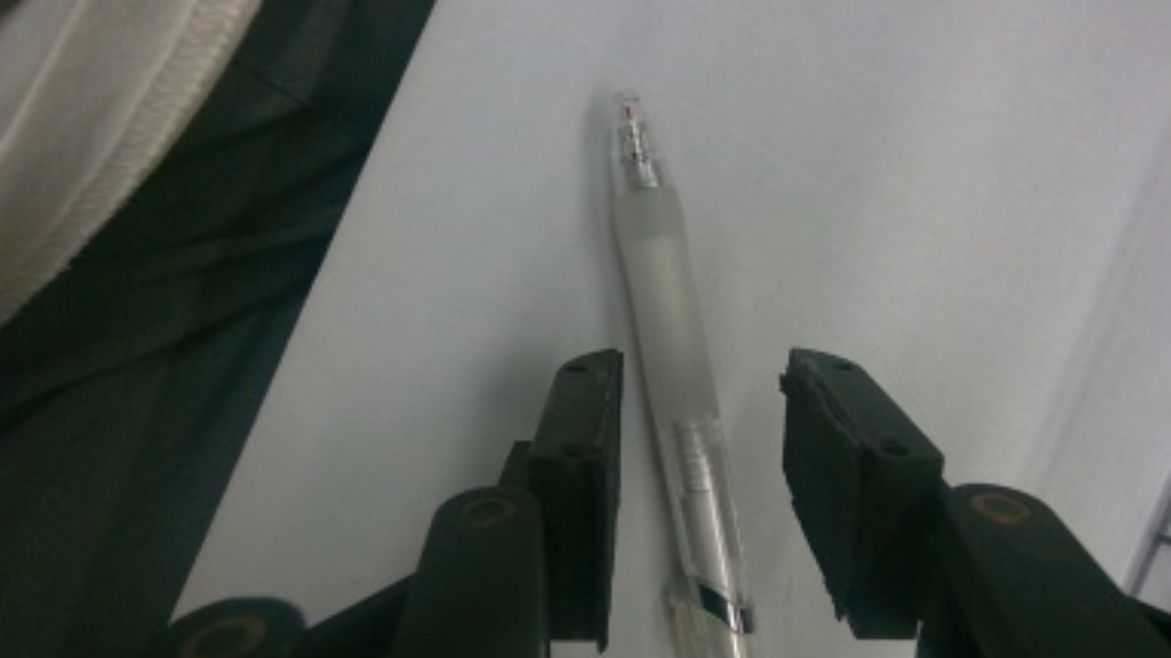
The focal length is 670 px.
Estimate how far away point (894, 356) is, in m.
0.137
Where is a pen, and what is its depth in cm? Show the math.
Position in the image: (713, 607)
Edges: (657, 419), (717, 408)
Size in pixels = √((717 − 657)² + (419 − 408)²) = 61 px
True size ≈ 1.1 cm
Depth = focal length × true size ÷ size in pixels = 670 × 1.1 ÷ 61 = 12.1 cm
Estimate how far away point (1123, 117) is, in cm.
14.7
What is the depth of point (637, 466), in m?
0.124
